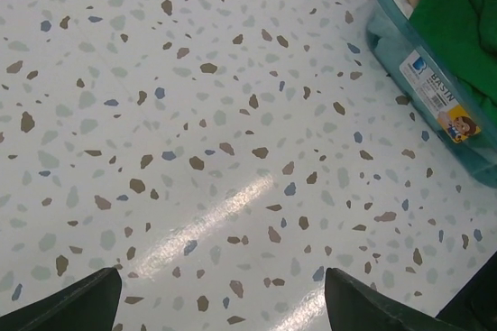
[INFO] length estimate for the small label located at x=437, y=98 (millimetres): 123
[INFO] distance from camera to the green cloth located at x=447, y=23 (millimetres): 414
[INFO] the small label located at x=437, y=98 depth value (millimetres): 422
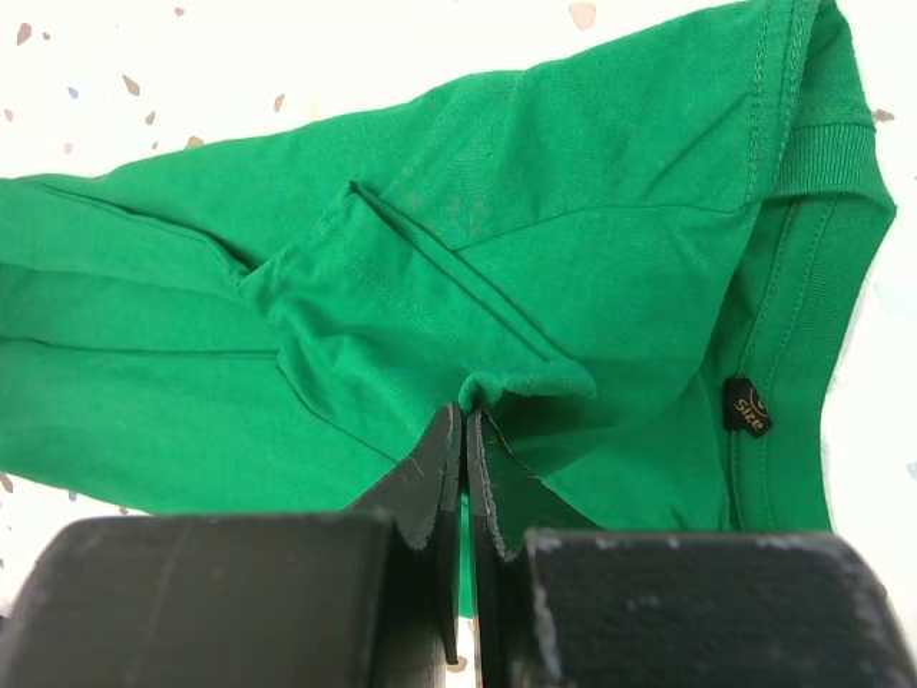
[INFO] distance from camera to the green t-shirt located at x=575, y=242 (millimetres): 187
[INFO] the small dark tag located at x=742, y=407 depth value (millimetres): 178
